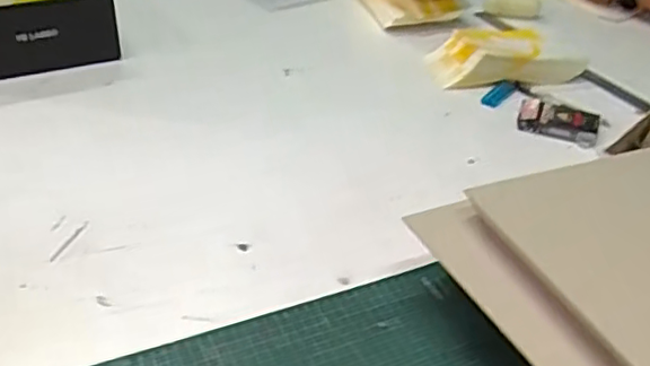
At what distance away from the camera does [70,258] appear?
2.186ft

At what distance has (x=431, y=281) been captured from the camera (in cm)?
64.5

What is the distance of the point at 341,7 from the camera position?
46.31 inches

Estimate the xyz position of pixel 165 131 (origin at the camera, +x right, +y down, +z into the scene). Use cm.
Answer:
(-21.0, -6.7, 89.2)

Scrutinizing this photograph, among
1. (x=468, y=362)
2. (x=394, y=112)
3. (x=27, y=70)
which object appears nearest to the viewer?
(x=468, y=362)

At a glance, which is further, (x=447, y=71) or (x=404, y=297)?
(x=447, y=71)

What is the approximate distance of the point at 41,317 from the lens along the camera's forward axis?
59.9 centimetres

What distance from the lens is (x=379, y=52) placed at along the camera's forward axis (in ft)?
3.52

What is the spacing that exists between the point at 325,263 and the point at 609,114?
1.573 feet

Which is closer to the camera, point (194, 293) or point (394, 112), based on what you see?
point (194, 293)

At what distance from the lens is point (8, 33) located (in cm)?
95.5

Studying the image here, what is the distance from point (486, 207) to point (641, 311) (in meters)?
0.14

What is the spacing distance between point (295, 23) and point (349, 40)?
0.12 m

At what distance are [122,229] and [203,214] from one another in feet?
0.29

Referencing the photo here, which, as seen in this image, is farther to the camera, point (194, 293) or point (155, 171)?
point (155, 171)

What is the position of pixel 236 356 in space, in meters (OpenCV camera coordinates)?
(-0.074, 0.145, 0.569)

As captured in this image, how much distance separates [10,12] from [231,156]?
36.8 centimetres

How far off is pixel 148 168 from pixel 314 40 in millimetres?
400

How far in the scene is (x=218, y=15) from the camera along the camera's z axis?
3.986ft

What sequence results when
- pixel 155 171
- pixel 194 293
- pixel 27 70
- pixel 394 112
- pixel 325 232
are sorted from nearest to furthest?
pixel 194 293 → pixel 325 232 → pixel 155 171 → pixel 394 112 → pixel 27 70

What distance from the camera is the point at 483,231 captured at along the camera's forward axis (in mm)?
583

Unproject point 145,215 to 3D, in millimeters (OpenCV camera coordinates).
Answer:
(-194, 35, 733)

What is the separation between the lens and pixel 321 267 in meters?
0.66
